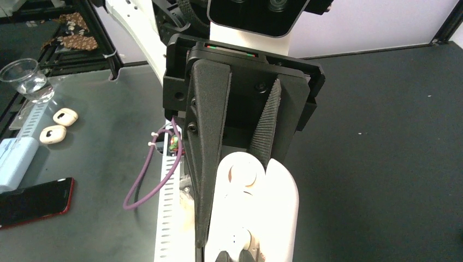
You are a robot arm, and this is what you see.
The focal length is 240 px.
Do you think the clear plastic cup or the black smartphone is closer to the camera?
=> black smartphone
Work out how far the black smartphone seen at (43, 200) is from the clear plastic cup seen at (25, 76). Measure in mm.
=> 343
